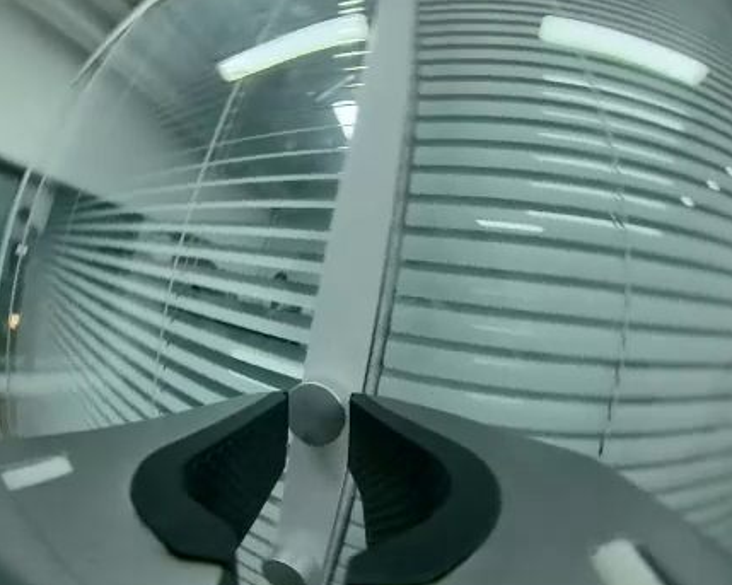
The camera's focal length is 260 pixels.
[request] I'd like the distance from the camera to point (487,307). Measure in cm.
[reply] 14.6
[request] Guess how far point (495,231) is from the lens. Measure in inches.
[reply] 5.9
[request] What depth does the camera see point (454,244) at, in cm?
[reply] 15.5
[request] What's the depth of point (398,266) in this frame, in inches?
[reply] 6.3
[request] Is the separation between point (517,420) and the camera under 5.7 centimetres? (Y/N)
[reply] N
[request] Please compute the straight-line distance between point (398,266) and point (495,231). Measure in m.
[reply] 0.064
